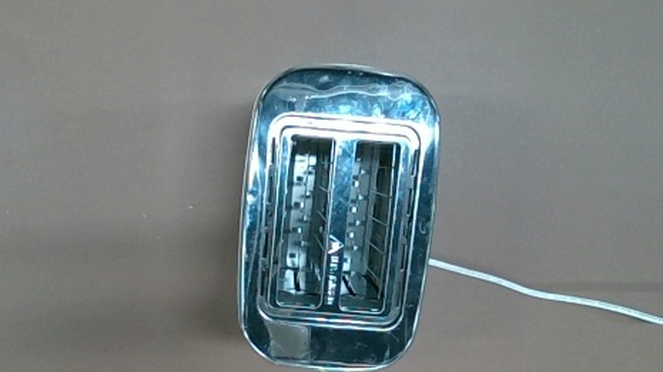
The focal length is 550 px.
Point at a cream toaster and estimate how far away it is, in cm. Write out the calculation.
Position in the image: (341, 237)
Edge pixels: (322, 369), (351, 66)
Apparent size = sqrt((351 - 322)**2 + (369 - 66)**2) = 304 px
True size ~ 24.6 cm
Distance from the camera = focal length * true size / apparent size = 550 * 24.6 / 304 = 44.5 cm
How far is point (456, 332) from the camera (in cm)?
63.9
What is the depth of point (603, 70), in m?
0.597
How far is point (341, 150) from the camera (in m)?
0.433
